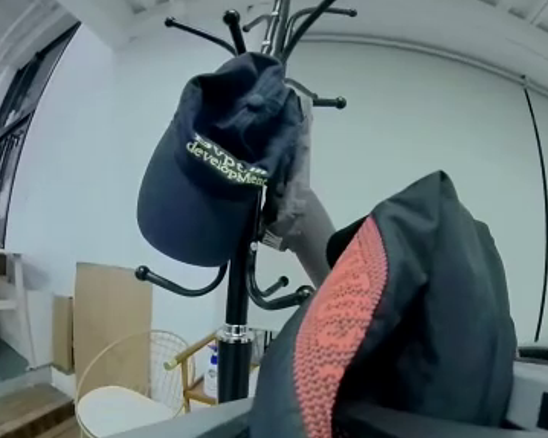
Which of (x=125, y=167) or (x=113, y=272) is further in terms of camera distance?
(x=125, y=167)

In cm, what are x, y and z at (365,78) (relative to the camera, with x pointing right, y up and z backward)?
(51.4, 86.2, -128.3)

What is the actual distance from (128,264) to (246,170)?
3.802 feet

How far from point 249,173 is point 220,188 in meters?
0.033

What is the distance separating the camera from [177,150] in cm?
21.8

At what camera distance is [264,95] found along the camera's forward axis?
0.255m

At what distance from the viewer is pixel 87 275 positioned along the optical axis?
1145 millimetres

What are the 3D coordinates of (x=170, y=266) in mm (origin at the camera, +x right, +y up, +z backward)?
(-495, -206, -1040)

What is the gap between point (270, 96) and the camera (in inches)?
10.13

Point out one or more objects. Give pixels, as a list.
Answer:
- red mesh (333, 322)

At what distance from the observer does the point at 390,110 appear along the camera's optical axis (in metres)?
1.197

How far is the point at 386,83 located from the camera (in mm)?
1248

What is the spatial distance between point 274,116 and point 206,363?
2.238ft

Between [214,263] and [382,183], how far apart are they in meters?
1.065

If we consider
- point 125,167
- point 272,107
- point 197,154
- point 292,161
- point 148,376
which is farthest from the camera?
point 125,167

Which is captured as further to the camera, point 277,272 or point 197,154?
point 277,272

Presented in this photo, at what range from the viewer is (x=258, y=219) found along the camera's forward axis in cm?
31.5

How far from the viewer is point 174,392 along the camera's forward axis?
0.881 metres
